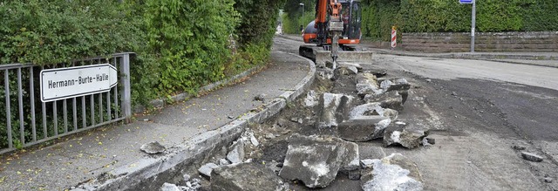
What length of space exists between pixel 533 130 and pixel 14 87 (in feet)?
22.8

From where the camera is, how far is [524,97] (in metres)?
10.6

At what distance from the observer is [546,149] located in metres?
6.44

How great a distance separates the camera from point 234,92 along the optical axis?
30.3 ft

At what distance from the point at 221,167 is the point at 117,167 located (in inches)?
38.8

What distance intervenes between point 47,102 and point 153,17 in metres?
2.84

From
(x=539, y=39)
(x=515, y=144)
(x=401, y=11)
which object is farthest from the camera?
(x=401, y=11)

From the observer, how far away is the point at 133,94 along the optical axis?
22.1 feet

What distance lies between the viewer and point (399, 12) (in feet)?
108

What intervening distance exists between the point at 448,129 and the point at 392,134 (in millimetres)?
1565

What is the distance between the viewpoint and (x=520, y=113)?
28.9ft

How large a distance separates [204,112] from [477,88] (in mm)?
7591

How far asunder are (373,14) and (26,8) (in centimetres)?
3537

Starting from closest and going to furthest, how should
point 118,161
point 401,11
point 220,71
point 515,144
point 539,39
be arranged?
point 118,161 → point 515,144 → point 220,71 → point 539,39 → point 401,11

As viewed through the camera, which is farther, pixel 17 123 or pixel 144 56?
pixel 144 56

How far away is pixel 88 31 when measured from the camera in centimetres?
569

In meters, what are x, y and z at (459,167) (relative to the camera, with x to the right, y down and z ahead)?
(2.04, 0.82, 5.68)

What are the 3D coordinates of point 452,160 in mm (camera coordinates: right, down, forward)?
(2063, 776, 5945)

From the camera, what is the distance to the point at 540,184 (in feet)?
16.8

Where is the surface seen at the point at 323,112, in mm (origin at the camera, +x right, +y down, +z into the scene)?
(689, 273, 7848)

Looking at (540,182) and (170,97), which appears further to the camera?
(170,97)

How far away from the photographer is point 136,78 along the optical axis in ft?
22.3

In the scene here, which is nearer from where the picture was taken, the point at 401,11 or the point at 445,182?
the point at 445,182
